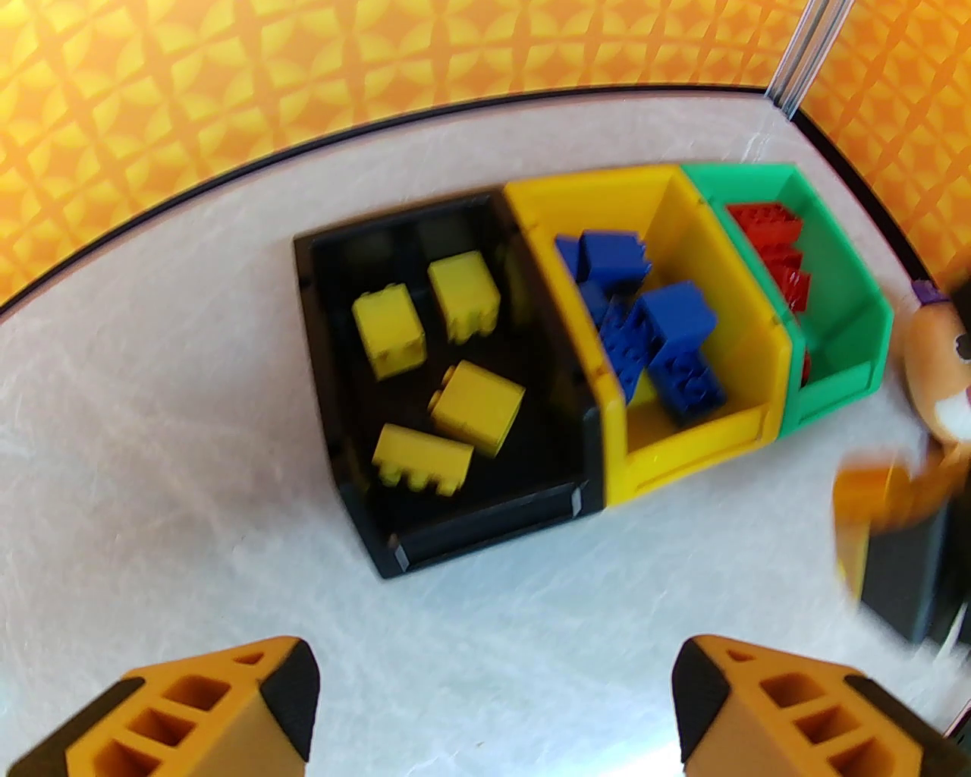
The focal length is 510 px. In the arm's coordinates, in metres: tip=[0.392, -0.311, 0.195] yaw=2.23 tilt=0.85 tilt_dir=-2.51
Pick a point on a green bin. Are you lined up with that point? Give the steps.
Green bin: at (844, 325)
Going straight down, the gripper lands at: (449, 616)
Gap right in the image ≈ 0.286 m
Gap up in the image ≈ 0.172 m
Image right, in the arm's axes = (cos(yaw), sin(yaw)) = (cos(2.23), sin(2.23)) = (-0.612, 0.790)
Image up, in the arm's axes = (-sin(yaw), cos(yaw)) = (-0.790, -0.612)
Move = gap right × image right + gap up × image up = 0.286 × (-0.612, 0.790) + 0.172 × (-0.790, -0.612) = (-0.311, 0.121) m
Target = tip + move = (0.392, -0.311) + (-0.311, 0.121) = (0.081, -0.190) m
Distance to move = √((-0.311)² + 0.121²) = 0.334 m
Lined up (within 0.02 m)? 0.334 ≥ 0.02, so no
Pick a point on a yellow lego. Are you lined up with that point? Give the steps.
Yellow lego: at (392, 335)
Going straight down, the gripper lands at: (449, 616)
Gap right in the image ≈ -0.032 m
Gap up in the image ≈ 0.149 m
Image right, in the arm's axes = (cos(yaw), sin(yaw)) = (cos(2.23), sin(2.23)) = (-0.612, 0.790)
Image up, in the arm's axes = (-sin(yaw), cos(yaw)) = (-0.790, -0.612)
Move = gap right × image right + gap up × image up = -0.032 × (-0.612, 0.790) + 0.149 × (-0.790, -0.612) = (-0.098, -0.116) m
Target = tip + move = (0.392, -0.311) + (-0.098, -0.116) = (0.294, -0.427) m
Distance to move = √((-0.098)² + (-0.116)²) = 0.152 m
Lined up (within 0.02 m)? 0.152 ≥ 0.02, so no
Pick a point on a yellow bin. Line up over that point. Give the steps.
Yellow bin: at (648, 451)
Going straight down, the gripper lands at: (449, 616)
Gap right in the image ≈ 0.100 m
Gap up in the image ≈ 0.078 m
Image right, in the arm's axes = (cos(yaw), sin(yaw)) = (cos(2.23), sin(2.23)) = (-0.612, 0.790)
Image up, in the arm's axes = (-sin(yaw), cos(yaw)) = (-0.790, -0.612)
Move = gap right × image right + gap up × image up = 0.100 × (-0.612, 0.790) + 0.078 × (-0.790, -0.612) = (-0.123, 0.031) m
Target = tip + move = (0.392, -0.311) + (-0.123, 0.031) = (0.269, -0.280) m
Distance to move = √((-0.123)² + 0.031²) = 0.127 m
Already lined up (within 0.02 m)? 0.127 ≥ 0.02, so no
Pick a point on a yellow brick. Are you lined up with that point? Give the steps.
Yellow brick: at (466, 292)
Going straight down, the gripper lands at: (449, 616)
Gap right in the image ≈ 0.009 m
Gap up in the image ≈ 0.178 m
Image right, in the arm's axes = (cos(yaw), sin(yaw)) = (cos(2.23), sin(2.23)) = (-0.612, 0.790)
Image up, in the arm's axes = (-sin(yaw), cos(yaw)) = (-0.790, -0.612)
Move = gap right × image right + gap up × image up = 0.009 × (-0.612, 0.790) + 0.178 × (-0.790, -0.612) = (-0.146, -0.102) m
Target = tip + move = (0.392, -0.311) + (-0.146, -0.102) = (0.246, -0.413) m
Distance to move = √((-0.146)² + (-0.102)²) = 0.178 m
Lined up (within 0.02 m)? 0.178 ≥ 0.02, so no
